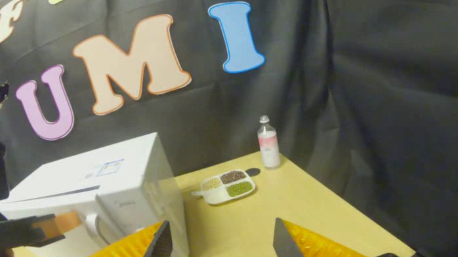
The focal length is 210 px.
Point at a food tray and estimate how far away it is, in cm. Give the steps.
Location: (227, 186)
Opposite edges: (199, 195), (251, 178)
Apparent span = √((251 - 199)² + (195 - 178)²) = 55 px
Physical span ≈ 16.8 cm
Distance = focal length · physical span / apparent span = 210 · 16.8 / 55 = 64.1 cm
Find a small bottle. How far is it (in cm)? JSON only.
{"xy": [268, 136], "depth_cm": 62.1}
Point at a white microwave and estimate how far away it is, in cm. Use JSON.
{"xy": [110, 183], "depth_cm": 29.3}
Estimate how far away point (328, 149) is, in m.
0.853
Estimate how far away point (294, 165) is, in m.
0.648
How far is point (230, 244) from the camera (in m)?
0.407
